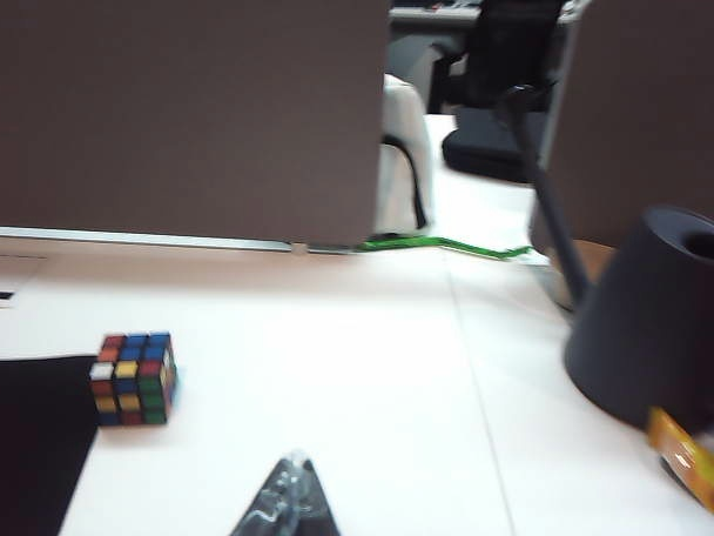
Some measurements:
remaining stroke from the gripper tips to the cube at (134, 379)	10.1 inches
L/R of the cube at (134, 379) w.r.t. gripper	left
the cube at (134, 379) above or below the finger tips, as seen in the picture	above
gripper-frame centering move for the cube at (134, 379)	left: 6.7 inches and down: 9.4 inches
